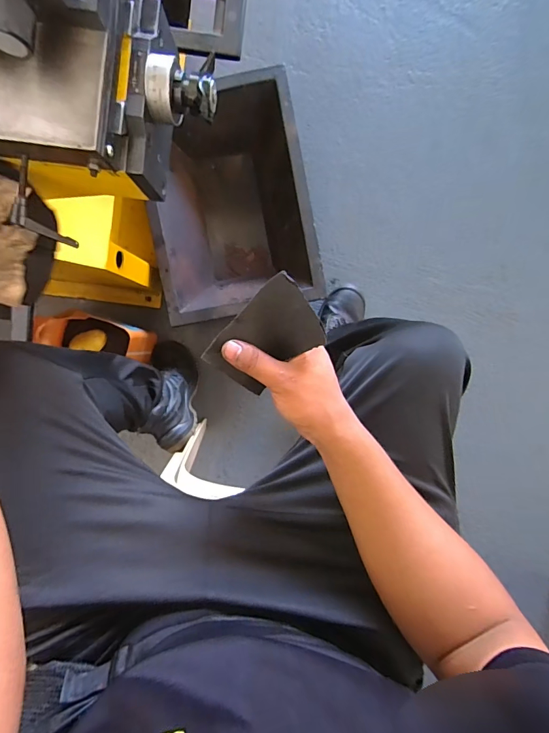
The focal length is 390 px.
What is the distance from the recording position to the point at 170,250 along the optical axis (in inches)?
33.34

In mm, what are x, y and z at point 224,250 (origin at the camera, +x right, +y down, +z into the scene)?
(-125, -289, 960)

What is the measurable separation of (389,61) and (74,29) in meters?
0.914

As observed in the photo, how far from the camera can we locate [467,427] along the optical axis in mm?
1227

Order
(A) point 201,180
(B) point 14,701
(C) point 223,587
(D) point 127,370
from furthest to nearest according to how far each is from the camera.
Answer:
(A) point 201,180 > (D) point 127,370 > (C) point 223,587 > (B) point 14,701

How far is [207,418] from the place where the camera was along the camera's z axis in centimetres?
100.1

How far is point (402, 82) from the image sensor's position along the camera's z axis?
0.945 meters

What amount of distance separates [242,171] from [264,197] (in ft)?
0.278

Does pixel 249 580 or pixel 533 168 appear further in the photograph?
pixel 533 168

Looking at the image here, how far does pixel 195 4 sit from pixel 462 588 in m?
1.192

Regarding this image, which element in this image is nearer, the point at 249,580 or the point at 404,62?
the point at 249,580

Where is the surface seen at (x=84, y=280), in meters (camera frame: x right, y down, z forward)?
(-0.456, -0.206, 0.926)

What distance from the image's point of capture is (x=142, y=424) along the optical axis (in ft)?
2.458

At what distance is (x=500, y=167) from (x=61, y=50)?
1.049m

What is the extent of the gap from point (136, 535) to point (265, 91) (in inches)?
34.86

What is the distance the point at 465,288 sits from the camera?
0.981 m

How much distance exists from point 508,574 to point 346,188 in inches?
45.70

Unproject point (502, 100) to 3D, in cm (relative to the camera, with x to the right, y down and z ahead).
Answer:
(57.5, -67.1, 97.4)

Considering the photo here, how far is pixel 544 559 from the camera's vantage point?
1047 millimetres

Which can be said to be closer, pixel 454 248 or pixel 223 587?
pixel 223 587

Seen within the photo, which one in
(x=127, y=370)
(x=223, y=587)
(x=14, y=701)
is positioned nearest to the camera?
(x=14, y=701)

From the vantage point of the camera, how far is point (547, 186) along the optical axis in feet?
3.421

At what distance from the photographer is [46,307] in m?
0.979
